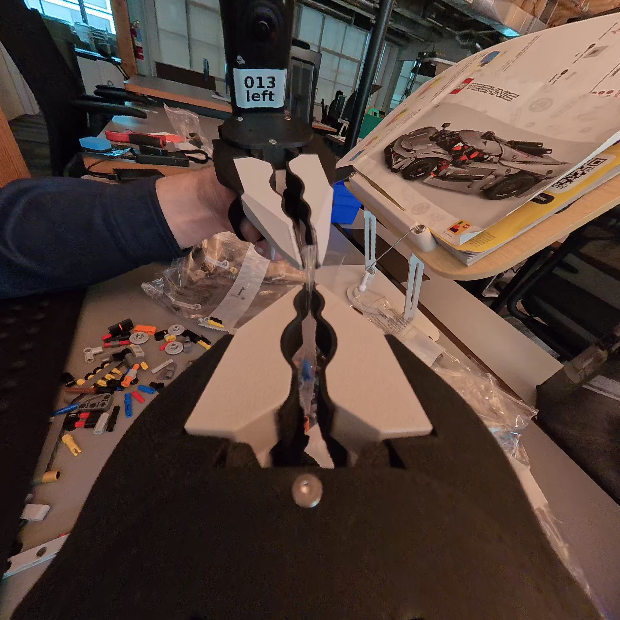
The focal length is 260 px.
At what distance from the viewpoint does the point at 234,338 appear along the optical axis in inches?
3.63

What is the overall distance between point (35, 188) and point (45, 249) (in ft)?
0.18

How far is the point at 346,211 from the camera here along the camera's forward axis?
704 mm

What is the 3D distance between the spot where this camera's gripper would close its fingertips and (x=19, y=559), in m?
0.25

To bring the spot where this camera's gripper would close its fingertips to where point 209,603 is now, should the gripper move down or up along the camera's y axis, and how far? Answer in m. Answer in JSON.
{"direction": "down", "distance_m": 0.057}

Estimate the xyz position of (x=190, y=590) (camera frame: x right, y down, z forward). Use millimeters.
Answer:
(-18, 41, 38)

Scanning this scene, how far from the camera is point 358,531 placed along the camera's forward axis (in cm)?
4.4

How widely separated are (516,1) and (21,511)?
773.8 cm

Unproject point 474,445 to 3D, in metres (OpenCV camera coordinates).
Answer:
(0.038, 0.032, 0.061)

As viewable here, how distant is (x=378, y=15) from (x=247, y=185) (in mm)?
1113

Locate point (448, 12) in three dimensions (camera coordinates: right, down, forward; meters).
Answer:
(2.560, -5.488, 4.802)

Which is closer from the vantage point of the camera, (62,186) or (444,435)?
(444,435)

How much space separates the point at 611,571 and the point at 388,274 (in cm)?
46.2

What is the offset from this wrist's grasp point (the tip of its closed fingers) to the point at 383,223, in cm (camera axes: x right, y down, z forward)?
(10.0, -10.4, 20.3)

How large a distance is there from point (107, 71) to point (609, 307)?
6564 mm

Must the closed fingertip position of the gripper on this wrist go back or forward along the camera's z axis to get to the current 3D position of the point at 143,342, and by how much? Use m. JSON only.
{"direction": "forward", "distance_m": 0.151}

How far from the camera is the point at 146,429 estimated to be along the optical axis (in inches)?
2.50

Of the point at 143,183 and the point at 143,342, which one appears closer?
the point at 143,183

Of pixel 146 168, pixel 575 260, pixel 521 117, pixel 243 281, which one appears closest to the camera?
pixel 521 117

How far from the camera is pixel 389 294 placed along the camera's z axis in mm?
492

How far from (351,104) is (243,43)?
11.020 feet

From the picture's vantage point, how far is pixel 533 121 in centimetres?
27.0

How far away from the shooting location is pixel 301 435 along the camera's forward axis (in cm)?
22.8

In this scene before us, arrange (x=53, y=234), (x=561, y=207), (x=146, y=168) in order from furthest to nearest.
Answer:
(x=146, y=168)
(x=53, y=234)
(x=561, y=207)

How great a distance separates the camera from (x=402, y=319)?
39.2 centimetres

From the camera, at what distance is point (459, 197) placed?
27.5 cm
